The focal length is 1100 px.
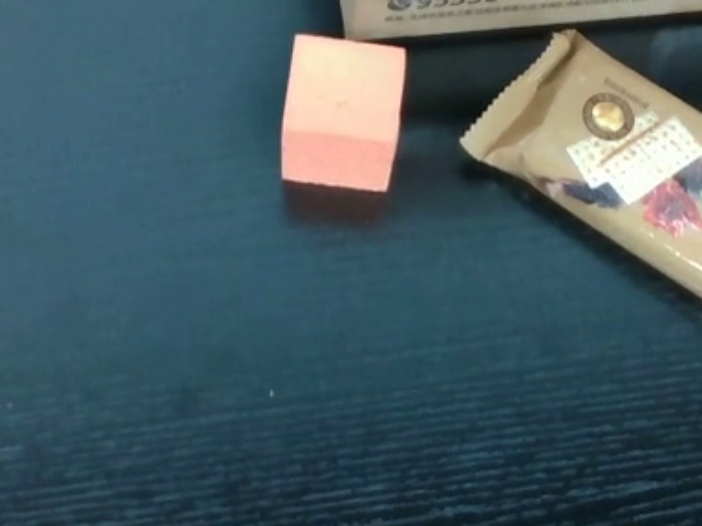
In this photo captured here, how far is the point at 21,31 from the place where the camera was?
383 millimetres

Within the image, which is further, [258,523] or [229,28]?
[229,28]

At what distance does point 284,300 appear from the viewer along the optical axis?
35.1 centimetres

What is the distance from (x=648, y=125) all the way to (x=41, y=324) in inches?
8.07

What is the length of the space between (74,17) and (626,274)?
207 millimetres

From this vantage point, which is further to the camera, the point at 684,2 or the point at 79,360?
the point at 684,2

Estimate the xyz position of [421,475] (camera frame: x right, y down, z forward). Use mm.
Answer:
(21, 64, 332)

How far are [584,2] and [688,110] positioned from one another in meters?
0.052

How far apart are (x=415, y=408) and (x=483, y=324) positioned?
36 millimetres

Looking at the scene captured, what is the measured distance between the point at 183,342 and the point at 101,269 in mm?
36

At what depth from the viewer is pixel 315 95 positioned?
0.340 m

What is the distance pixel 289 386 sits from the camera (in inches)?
13.39

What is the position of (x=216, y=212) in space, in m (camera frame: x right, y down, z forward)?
(-0.043, -0.016, 0.361)

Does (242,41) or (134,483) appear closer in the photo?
(134,483)

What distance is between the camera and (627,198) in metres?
0.355

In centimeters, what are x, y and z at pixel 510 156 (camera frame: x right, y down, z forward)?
(5.3, -3.6, 36.3)

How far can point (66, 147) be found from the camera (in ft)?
1.205

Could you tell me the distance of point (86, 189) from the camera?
362mm

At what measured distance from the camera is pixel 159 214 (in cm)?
36.0

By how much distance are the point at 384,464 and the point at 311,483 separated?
23 millimetres

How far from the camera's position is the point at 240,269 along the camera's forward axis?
354 mm
